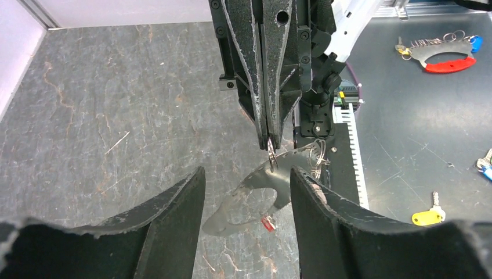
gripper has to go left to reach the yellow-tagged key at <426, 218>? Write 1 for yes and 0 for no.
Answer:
0
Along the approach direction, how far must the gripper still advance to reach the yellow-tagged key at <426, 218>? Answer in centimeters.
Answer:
That'd be 9.1 cm.
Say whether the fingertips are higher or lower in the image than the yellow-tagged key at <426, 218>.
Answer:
In the image, the fingertips appear higher than the yellow-tagged key at <426, 218>.
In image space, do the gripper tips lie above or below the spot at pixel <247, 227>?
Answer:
The gripper tips appear above the spot at pixel <247, 227> in the camera image.
